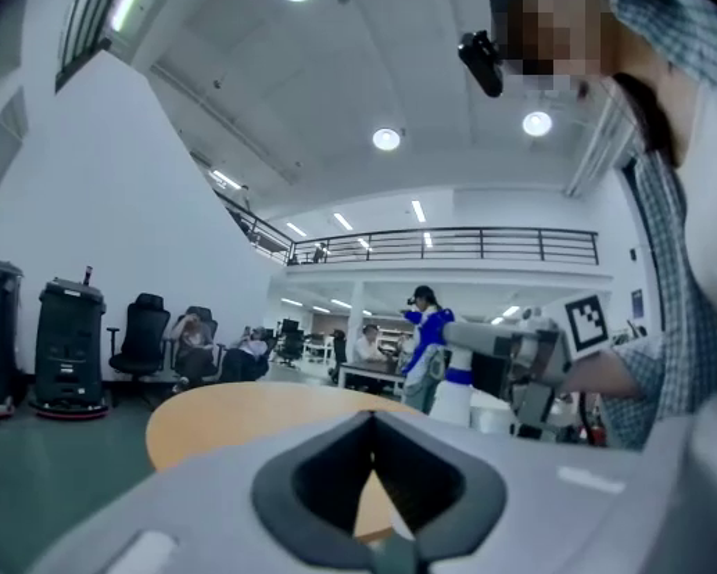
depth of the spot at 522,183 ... 3.07 metres
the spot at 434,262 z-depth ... 3.28 metres
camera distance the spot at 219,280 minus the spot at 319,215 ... -3.45 metres
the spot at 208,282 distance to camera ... 2.22 metres
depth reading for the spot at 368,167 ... 4.20 metres
